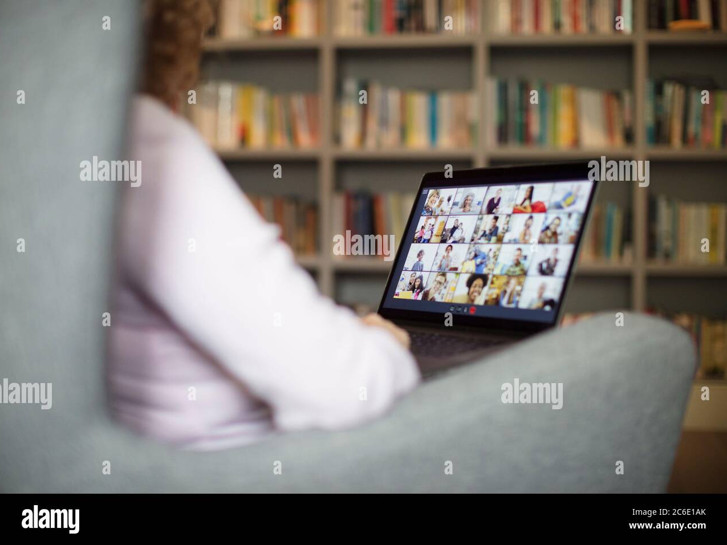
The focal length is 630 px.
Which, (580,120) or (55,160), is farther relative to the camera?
(580,120)

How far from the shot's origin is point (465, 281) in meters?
1.07

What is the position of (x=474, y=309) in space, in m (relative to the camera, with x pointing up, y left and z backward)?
(-0.06, -0.18, -1.04)

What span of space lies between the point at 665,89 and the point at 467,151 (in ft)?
2.65

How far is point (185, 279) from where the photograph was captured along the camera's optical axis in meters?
0.50

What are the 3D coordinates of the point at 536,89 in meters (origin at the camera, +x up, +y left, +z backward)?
(0.75, -0.71, -2.59)

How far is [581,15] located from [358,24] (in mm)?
914

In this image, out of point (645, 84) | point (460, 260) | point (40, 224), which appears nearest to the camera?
point (40, 224)

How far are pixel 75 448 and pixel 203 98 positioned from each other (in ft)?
7.96

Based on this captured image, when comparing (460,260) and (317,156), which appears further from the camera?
(317,156)

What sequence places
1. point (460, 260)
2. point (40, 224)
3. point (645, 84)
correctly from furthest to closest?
1. point (645, 84)
2. point (460, 260)
3. point (40, 224)

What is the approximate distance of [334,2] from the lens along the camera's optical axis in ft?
8.75

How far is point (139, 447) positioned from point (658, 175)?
2.78 meters

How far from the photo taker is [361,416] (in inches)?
21.0

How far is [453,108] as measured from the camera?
2.65 metres

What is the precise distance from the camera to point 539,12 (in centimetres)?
258

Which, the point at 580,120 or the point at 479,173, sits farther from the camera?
the point at 580,120

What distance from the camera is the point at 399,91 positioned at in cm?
266

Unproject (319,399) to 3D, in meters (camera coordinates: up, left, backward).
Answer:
(-0.10, 0.04, -0.52)

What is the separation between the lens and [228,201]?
0.53 meters

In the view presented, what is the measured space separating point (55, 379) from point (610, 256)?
2487mm

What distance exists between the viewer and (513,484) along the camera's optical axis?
552mm
